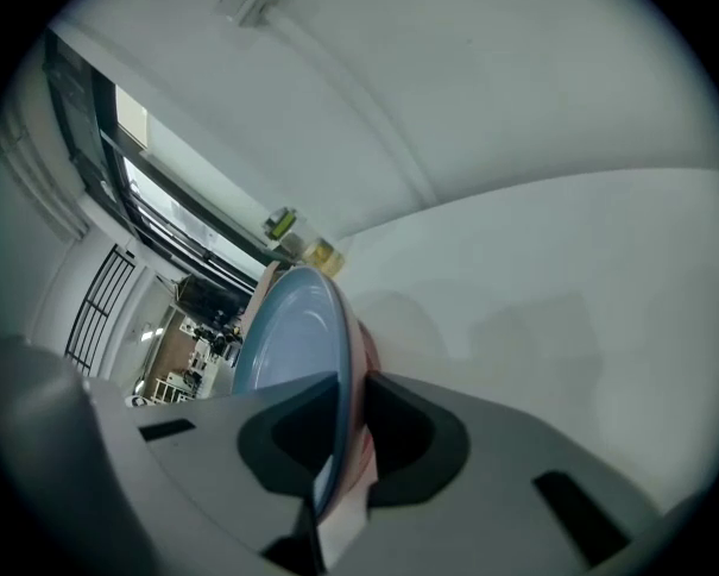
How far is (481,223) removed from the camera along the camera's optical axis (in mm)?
204

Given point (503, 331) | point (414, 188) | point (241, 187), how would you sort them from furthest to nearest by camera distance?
point (241, 187), point (414, 188), point (503, 331)

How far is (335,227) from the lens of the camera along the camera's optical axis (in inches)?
18.24

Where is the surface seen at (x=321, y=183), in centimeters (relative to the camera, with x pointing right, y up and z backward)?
(-8.5, 23.0, -35.7)

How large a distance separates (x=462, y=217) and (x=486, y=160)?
0.125m

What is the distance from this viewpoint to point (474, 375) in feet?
0.425

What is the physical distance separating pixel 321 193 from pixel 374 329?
328 mm

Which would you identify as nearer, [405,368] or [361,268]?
[405,368]

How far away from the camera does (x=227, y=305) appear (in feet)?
7.634

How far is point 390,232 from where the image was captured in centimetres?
33.7

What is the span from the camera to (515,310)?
0.132 metres

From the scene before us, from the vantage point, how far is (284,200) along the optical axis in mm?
411

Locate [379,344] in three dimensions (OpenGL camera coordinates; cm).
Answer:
(2.5, -6.9, -21.3)

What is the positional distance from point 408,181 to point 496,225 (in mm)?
192

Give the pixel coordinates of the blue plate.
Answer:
(290, 333)

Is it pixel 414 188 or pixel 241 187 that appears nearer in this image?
pixel 414 188

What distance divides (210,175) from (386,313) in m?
1.179

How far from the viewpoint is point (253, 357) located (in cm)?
21.8
